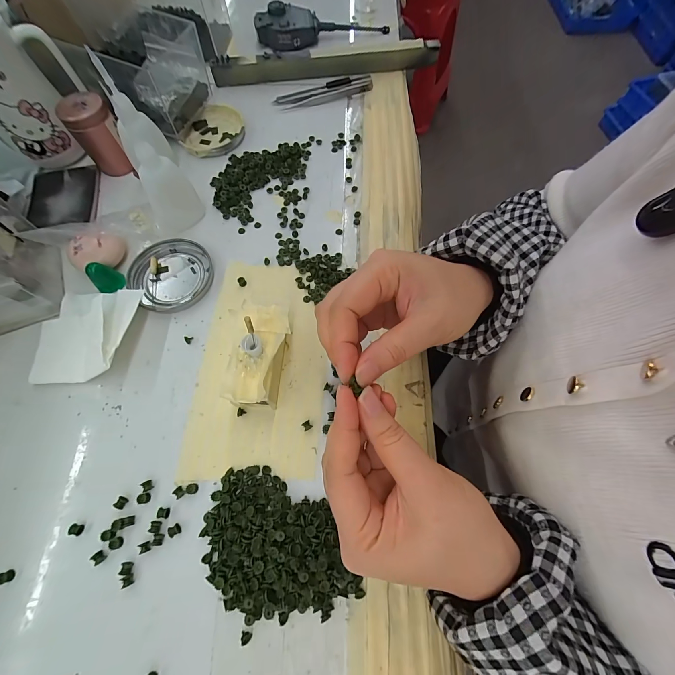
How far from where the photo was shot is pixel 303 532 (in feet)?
0.713

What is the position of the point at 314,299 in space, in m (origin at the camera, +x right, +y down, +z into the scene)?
(-0.022, -0.035, 0.296)

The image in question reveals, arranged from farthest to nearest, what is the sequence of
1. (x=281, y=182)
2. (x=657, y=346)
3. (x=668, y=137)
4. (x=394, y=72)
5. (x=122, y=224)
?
(x=394, y=72) > (x=281, y=182) > (x=122, y=224) > (x=668, y=137) > (x=657, y=346)

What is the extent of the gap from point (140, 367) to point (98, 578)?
152mm

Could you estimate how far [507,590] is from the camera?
145 mm

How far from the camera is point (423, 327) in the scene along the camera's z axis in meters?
0.186

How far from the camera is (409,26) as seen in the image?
42.15 inches

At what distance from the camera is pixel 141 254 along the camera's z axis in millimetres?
309

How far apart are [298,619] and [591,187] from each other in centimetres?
39.6

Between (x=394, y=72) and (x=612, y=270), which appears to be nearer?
(x=612, y=270)

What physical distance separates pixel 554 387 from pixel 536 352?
2.9 centimetres

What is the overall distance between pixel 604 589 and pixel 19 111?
1.924 feet

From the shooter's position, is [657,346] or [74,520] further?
[74,520]

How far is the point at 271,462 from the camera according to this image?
0.803 feet

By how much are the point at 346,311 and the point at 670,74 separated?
6.735 ft

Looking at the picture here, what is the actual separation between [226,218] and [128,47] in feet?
0.842

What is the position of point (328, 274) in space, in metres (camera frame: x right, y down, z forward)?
(-0.008, -0.061, 0.303)

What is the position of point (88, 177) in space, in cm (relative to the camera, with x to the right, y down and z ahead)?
(-28.1, -18.1, 35.3)

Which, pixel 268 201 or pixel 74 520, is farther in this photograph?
pixel 268 201

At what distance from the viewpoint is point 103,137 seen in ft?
1.074

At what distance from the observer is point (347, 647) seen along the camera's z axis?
0.667 ft

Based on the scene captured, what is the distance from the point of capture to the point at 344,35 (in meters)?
0.467

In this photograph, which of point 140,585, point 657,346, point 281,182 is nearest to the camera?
point 657,346
